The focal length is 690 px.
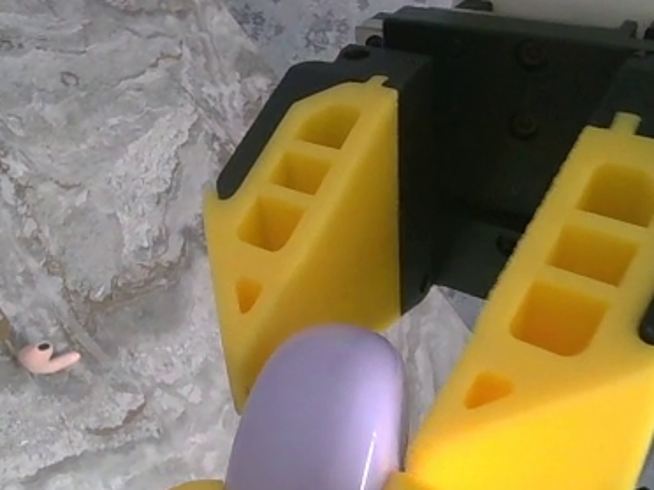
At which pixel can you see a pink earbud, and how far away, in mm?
(48,355), 311 mm

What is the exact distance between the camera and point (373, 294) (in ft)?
0.48

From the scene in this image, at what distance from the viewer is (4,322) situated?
0.31 meters

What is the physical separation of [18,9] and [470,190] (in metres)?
0.36

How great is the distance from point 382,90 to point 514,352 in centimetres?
5.9

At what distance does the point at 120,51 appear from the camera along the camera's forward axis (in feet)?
1.55

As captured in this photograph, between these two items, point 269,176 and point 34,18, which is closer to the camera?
point 269,176

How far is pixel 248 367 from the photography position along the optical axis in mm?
108

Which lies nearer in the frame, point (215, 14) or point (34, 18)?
point (34, 18)

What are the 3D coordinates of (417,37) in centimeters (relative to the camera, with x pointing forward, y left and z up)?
(14.6, -1.9, 4.3)

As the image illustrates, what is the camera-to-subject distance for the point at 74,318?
34.5 centimetres

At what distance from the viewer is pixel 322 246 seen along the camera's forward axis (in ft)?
0.39

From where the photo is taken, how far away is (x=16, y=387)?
304 millimetres

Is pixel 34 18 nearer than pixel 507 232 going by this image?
No

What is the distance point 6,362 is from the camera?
306 millimetres

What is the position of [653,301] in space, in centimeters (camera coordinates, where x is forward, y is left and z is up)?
(9.5, -4.4, -0.8)

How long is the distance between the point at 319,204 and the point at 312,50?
0.59m

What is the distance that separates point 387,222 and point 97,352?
0.25 metres
